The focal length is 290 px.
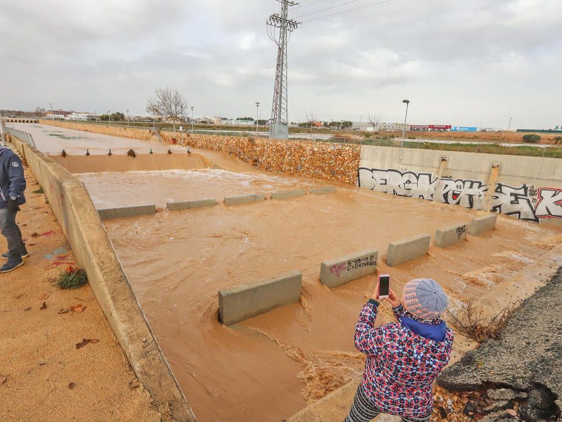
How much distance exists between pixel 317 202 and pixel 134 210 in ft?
30.7

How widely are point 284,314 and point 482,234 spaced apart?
34.3 feet

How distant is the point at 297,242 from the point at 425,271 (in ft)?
13.4

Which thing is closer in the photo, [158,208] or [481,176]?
[158,208]

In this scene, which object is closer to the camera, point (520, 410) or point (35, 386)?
point (35, 386)

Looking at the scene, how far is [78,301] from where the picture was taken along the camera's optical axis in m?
3.81

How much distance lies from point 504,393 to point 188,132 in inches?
1506

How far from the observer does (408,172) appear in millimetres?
18859

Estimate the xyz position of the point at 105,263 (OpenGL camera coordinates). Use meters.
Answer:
(-2.15, -0.64, -3.50)

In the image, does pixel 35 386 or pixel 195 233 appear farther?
pixel 195 233

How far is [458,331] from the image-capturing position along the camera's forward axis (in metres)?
4.90

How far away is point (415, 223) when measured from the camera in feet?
45.5

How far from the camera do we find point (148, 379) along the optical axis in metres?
2.60

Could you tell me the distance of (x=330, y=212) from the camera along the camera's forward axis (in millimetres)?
14851

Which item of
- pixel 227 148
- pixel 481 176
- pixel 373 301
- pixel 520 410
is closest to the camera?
pixel 373 301

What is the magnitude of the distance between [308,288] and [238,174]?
18.8m

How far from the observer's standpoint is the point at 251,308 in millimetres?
5935

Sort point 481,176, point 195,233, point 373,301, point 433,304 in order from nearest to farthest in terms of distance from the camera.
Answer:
1. point 433,304
2. point 373,301
3. point 195,233
4. point 481,176

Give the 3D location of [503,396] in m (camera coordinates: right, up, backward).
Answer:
(2.51, -2.09, -3.42)

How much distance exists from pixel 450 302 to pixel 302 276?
3.56m

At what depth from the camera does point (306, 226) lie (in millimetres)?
12308

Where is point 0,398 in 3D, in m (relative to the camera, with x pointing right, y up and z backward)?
(-2.40, -1.60, -2.41)

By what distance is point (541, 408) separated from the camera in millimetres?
3142
